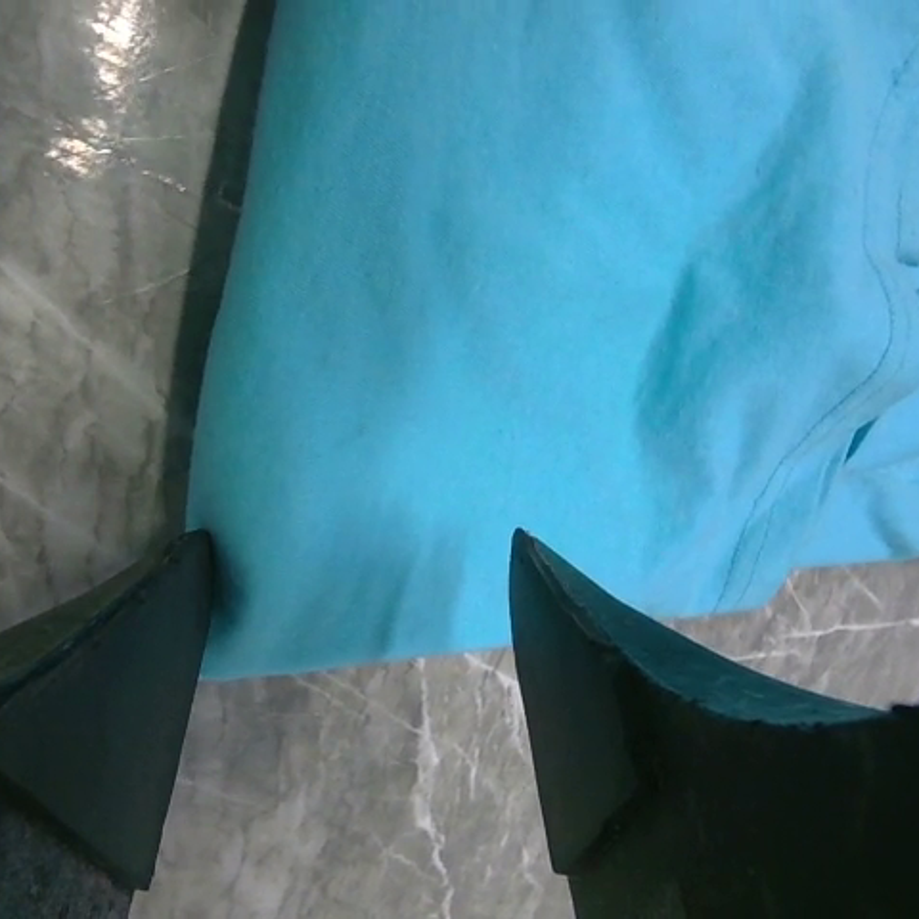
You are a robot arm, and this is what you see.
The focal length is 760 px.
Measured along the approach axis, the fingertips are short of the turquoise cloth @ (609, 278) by 69 mm.
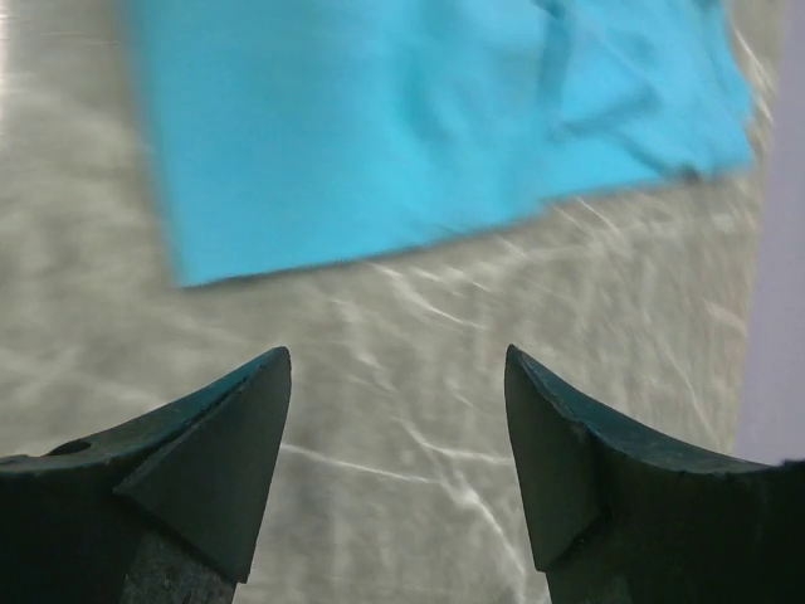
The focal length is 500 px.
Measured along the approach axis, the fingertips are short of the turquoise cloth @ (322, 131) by 141 mm.
